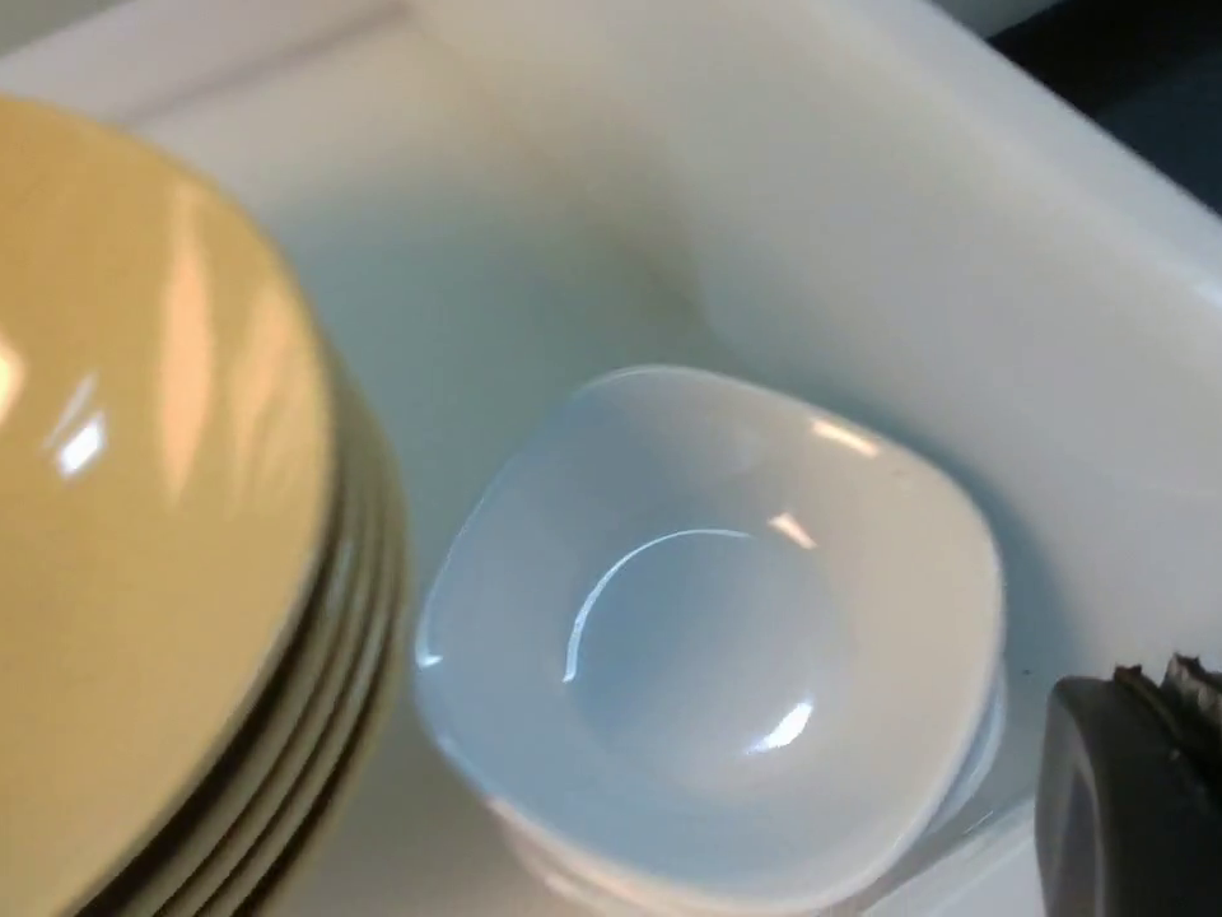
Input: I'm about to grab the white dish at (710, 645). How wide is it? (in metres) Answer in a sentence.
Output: The white dish at (710, 645) measures 0.134 metres across.
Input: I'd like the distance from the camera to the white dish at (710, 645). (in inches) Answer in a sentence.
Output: The estimated depth of the white dish at (710, 645) from the camera is 11.6 inches.
